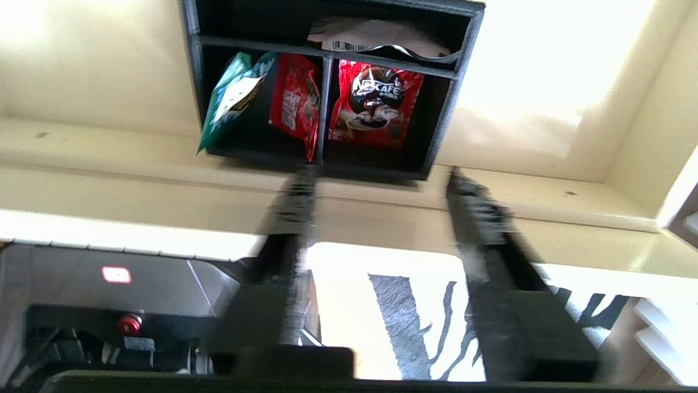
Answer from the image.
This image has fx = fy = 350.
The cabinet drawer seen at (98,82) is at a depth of 11.6 inches.
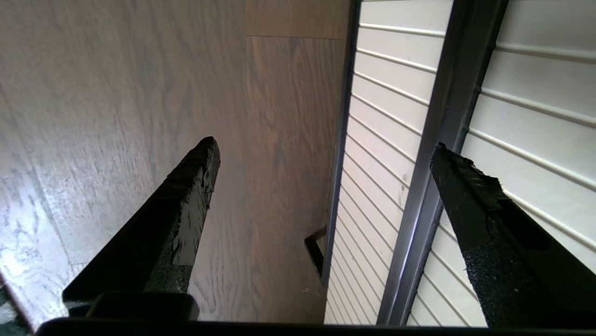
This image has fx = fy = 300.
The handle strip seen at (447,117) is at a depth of 6.4 inches.
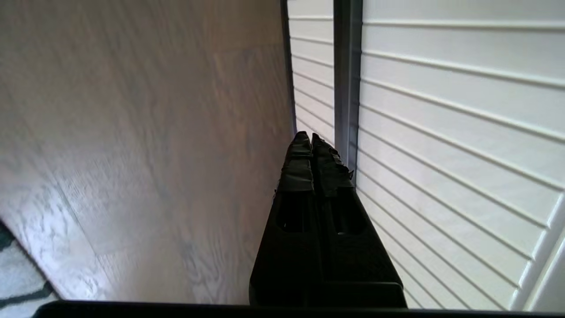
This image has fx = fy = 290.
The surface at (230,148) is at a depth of 20.2 inches.
